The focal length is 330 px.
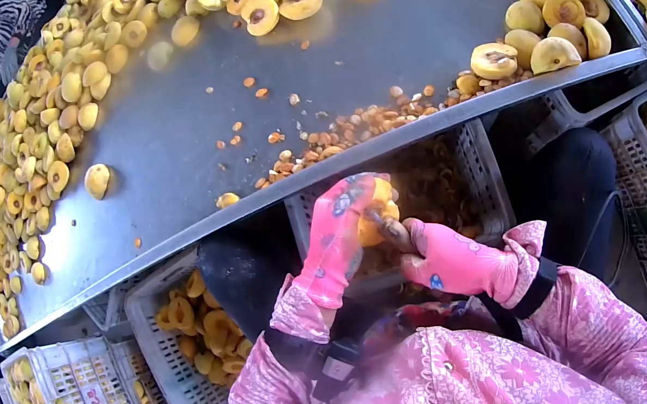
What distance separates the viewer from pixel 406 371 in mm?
263

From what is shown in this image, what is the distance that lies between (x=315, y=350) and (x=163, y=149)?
0.447 m

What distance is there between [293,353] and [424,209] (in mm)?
501

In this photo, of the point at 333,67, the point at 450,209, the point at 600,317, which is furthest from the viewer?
the point at 450,209

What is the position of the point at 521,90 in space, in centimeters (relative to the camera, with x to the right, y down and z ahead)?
(22.9, -13.8, 33.0)

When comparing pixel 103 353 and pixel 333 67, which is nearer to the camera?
pixel 333 67

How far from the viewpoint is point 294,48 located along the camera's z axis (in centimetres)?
49.8

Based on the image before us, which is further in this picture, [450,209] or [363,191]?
[450,209]

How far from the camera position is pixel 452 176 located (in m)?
0.715

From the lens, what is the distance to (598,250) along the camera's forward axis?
0.299 m

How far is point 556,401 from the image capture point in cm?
16.8

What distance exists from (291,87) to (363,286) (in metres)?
0.331

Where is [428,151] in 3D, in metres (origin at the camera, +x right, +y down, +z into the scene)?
(0.256, -0.128, 0.789)

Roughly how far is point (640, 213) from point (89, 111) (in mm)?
1419

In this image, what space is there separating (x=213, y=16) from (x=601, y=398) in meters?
0.803

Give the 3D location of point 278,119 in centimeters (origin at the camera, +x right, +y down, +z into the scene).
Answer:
(-6.9, -12.2, 48.5)

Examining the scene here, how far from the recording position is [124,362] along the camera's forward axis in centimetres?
75.7

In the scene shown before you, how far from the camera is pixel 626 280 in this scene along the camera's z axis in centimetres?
64.0

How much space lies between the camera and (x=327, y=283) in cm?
31.2

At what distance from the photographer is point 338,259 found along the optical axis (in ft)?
1.015

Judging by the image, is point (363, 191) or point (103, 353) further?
point (103, 353)

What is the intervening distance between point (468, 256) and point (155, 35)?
78.9 cm

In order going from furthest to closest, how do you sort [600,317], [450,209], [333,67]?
1. [450,209]
2. [333,67]
3. [600,317]
